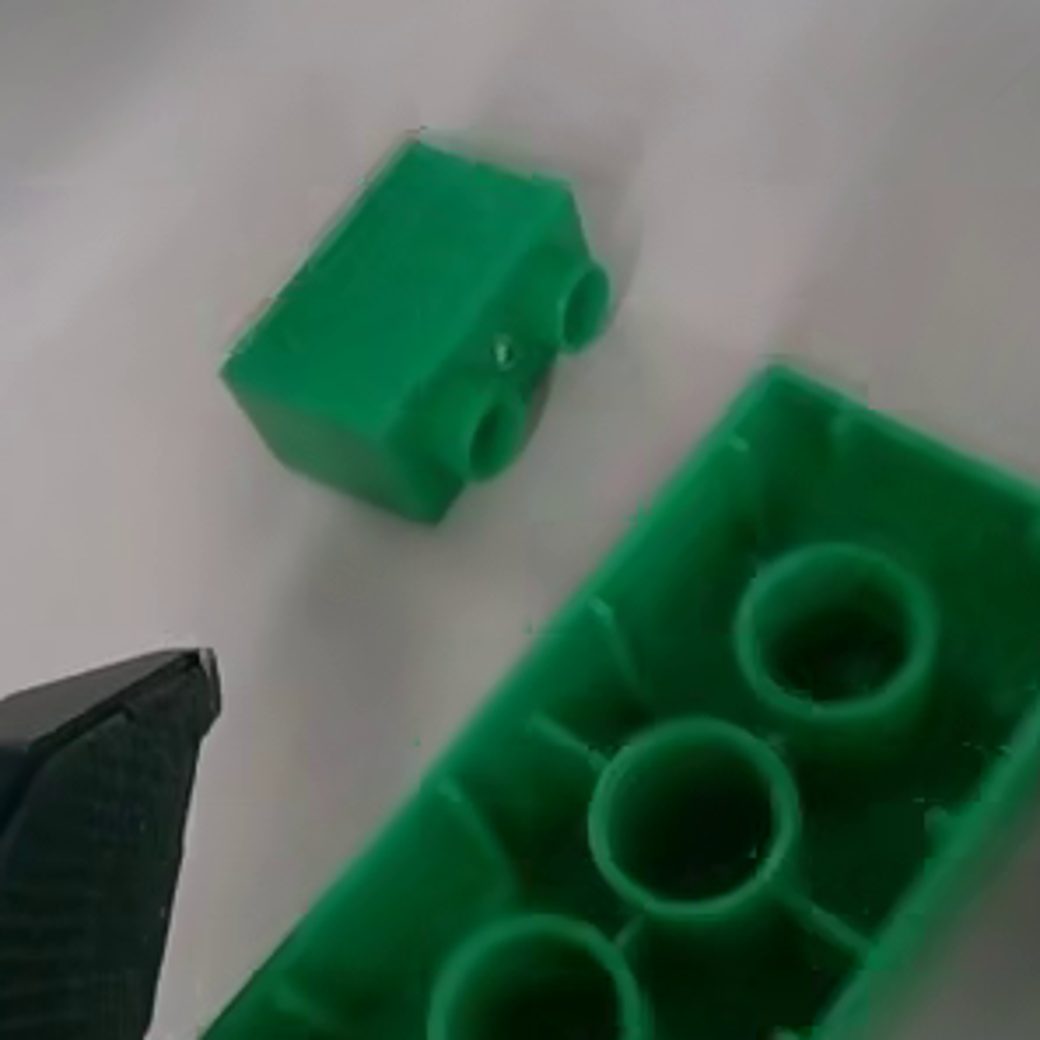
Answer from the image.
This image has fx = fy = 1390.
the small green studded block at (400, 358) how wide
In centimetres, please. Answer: That'd be about 2.4cm.
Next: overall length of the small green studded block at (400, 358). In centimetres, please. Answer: Looks like 3.5cm.
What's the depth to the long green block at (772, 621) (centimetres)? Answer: Roughly 10.0cm from the viewpoint.
